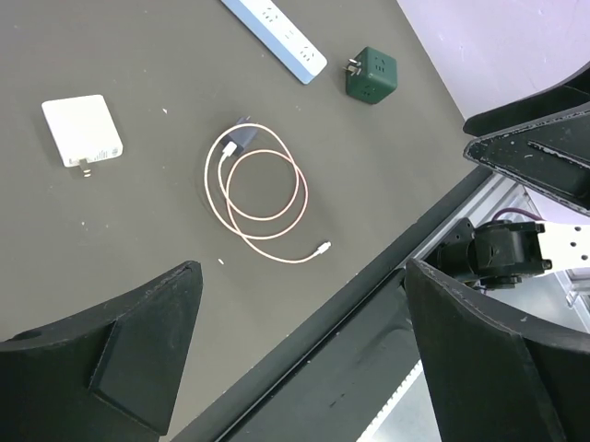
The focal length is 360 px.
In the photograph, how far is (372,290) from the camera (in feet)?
1.681

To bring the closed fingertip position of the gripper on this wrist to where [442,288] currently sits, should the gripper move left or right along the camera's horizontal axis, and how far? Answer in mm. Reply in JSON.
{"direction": "right", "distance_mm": 42}

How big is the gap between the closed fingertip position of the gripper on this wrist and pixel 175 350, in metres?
0.057

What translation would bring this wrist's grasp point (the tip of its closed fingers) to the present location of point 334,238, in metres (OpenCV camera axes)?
(0.046, 0.003, 0.342)

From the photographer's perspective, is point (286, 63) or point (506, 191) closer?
point (286, 63)

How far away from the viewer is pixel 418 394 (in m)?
0.497

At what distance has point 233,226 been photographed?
0.425 metres

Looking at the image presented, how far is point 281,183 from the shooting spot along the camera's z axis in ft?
1.541

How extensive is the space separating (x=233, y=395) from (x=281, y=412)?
58 mm

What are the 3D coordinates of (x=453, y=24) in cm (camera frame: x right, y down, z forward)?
(29.2, -37.6, 67.8)

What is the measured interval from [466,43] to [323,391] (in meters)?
0.664

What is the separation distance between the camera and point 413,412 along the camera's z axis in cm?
48.7

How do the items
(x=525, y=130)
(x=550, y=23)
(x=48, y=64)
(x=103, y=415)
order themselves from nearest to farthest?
(x=103, y=415) < (x=525, y=130) < (x=48, y=64) < (x=550, y=23)

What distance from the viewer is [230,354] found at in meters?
0.393

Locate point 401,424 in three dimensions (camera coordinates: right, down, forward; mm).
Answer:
(135, 268, 472)

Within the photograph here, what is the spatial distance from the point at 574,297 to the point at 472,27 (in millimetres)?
570

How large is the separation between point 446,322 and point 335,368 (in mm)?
374

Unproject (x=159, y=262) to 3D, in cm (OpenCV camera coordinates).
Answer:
(-14.8, 4.3, 37.7)

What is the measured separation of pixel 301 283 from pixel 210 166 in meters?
0.182

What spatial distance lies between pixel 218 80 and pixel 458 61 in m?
0.504

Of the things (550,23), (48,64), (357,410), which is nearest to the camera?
(48,64)

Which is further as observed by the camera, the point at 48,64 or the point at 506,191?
the point at 506,191

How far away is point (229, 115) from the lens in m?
0.455

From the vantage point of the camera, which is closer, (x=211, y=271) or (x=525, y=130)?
(x=525, y=130)

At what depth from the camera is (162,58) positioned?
0.429m

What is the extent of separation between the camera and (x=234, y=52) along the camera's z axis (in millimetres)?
479

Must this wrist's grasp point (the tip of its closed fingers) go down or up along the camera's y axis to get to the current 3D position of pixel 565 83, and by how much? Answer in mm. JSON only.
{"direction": "up", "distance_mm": 128}
